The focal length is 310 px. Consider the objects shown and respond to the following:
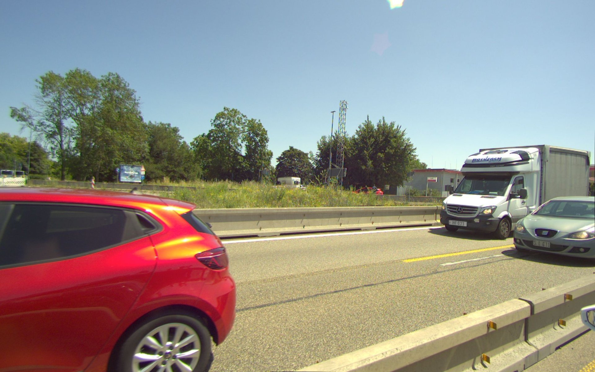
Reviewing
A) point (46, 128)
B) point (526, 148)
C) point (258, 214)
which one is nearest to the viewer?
point (258, 214)

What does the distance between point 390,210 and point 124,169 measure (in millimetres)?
50454

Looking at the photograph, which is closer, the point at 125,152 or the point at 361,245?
the point at 361,245

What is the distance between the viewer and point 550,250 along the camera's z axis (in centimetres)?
772

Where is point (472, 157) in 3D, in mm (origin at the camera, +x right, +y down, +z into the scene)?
(6737, -1175, 11901)

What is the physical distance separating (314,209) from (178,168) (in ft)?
194

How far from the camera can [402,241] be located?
335 inches

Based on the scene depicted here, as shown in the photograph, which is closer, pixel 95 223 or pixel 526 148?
pixel 95 223

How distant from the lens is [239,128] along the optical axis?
5523 centimetres

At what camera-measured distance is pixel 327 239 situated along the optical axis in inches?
337

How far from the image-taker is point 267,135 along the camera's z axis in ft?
183

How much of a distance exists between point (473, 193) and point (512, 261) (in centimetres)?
484

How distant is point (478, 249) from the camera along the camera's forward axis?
25.3ft

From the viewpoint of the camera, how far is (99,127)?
155 feet

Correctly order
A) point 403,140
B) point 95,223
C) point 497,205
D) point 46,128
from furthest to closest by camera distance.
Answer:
point 46,128 → point 403,140 → point 497,205 → point 95,223

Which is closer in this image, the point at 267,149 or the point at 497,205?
the point at 497,205

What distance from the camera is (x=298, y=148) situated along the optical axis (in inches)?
2875

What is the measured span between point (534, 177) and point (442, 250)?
20.8ft

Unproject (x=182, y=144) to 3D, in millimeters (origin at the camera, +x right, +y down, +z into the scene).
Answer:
(-26783, -9536, 69336)

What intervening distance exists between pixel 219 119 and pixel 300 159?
2146cm

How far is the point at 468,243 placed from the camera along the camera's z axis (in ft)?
27.9

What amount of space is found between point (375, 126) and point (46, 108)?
48769mm

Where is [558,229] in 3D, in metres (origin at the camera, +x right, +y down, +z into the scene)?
(6.13, 0.95, 7.24)
